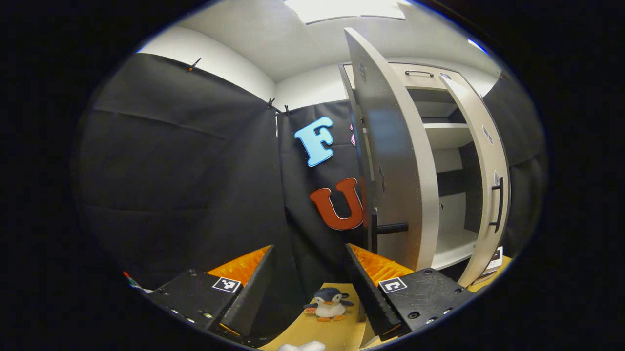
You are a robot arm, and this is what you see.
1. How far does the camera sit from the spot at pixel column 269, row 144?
87.4 centimetres
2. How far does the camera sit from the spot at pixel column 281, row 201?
91.3 centimetres
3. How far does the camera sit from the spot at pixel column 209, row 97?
46.6 centimetres
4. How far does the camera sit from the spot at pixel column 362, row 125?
35.4 centimetres
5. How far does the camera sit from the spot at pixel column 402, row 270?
8.0 centimetres
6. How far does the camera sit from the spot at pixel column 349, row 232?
91.3 centimetres
